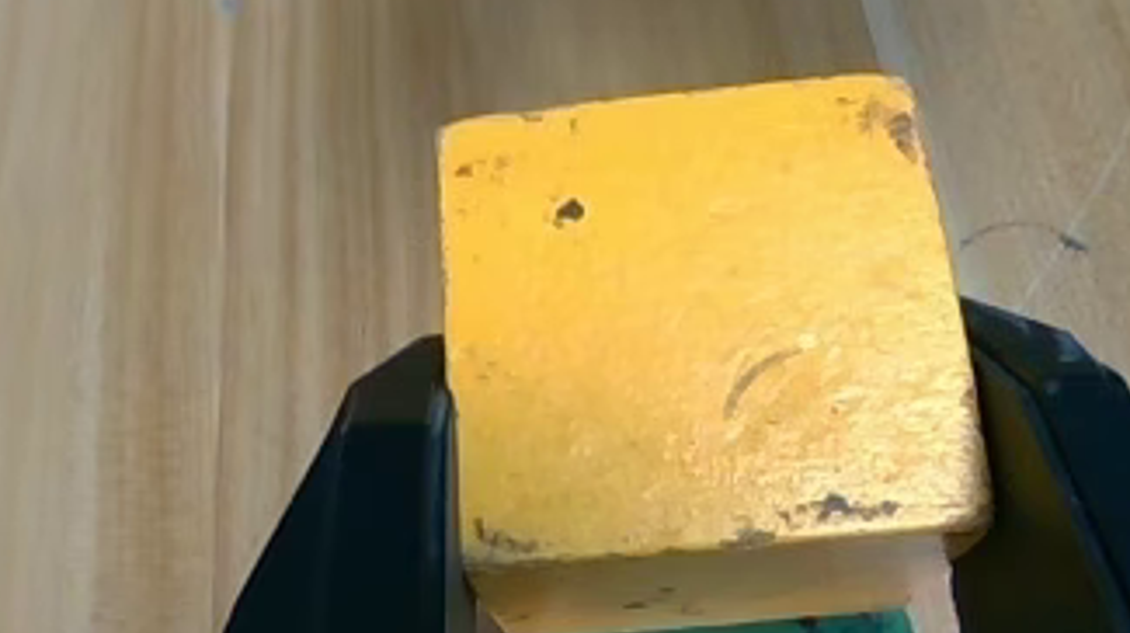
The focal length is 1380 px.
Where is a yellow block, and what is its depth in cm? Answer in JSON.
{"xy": [704, 321], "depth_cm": 10.8}
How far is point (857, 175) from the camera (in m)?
0.112
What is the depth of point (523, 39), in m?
0.302
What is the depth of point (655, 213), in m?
0.112
